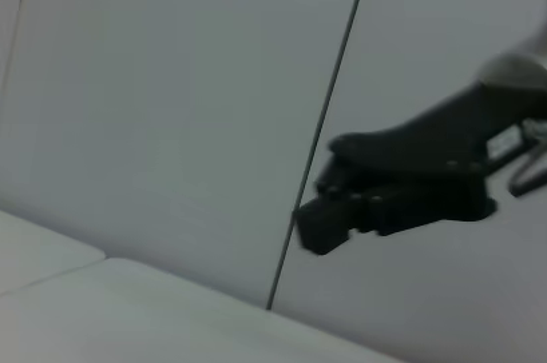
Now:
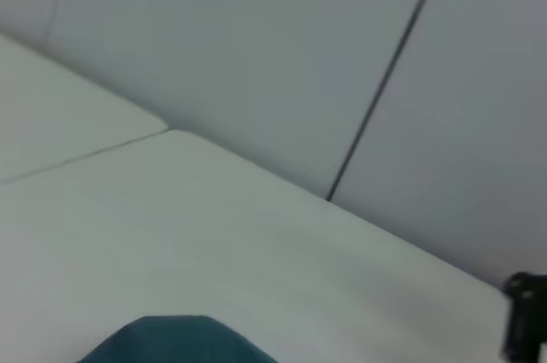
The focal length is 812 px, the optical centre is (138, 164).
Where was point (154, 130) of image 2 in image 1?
[90, 260]
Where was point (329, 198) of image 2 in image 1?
[268, 307]
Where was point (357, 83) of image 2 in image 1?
[277, 193]
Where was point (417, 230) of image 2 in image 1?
[356, 330]
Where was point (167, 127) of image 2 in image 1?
[105, 256]
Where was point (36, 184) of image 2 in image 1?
out of view
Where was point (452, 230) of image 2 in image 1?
[388, 326]
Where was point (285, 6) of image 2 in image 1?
[201, 129]
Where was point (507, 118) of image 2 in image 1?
hidden
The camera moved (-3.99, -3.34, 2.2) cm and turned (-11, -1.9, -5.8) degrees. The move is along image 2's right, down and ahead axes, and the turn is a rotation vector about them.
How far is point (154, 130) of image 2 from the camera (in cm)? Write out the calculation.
Same point in image 1: (90, 260)
Lens distortion: small
Without the rotation = (90, 260) rotated by (11, 1.9, 5.8) degrees = (116, 100)
Shift in x = 116 - 154 = -38 px
Pixels from centre = 116 - 138 = -22 px
Depth = (focal length · move right - pixels from centre · move ahead) / shift = (812 · (-3.99) - (-22) · 2.2) / (-38) = (-3239.88 - (-48.4)) / (-38) = -3191.48 / (-38) = 84.0 cm
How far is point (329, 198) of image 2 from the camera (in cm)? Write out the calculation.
Same point in image 1: (268, 307)
Lens distortion: small
Without the rotation = (268, 307) rotated by (11, 1.9, 5.8) degrees = (286, 164)
Shift in x = 286 - 329 = -43 px
Pixels from centre = 286 - 138 = 148 px
Depth = (focal length · move right - pixels from centre · move ahead) / shift = (812 · (-3.99) - 148 · 2.2) / (-43) = (-3239.88 - 325.6) / (-43) = -3565.48 / (-43) = 82.9 cm
